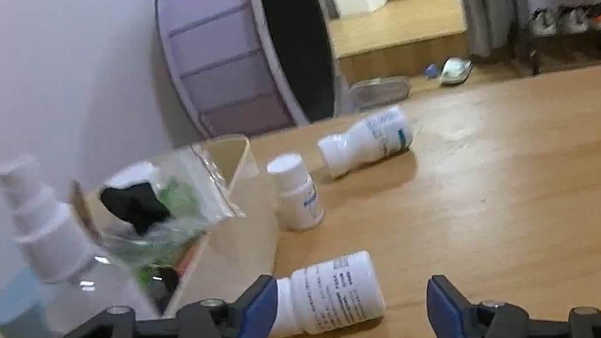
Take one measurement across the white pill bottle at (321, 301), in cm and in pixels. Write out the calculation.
Physical size ≈ 3.3 cm
Edges: (312, 265), (330, 331)
Size in the image = √((330 − 312)² + (331 − 265)²) = 68 px
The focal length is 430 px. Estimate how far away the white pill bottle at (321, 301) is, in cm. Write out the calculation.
Distance from the camera = focal length × physical size ÷ size in the image = 430 × 3.3 ÷ 68 = 20.9 cm
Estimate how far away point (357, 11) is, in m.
2.979
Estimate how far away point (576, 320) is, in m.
0.086
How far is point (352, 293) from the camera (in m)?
0.191
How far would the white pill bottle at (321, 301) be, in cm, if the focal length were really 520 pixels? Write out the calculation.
Distance from the camera = focal length × physical size ÷ size in the image = 520 × 3.3 ÷ 68 = 25.2 cm
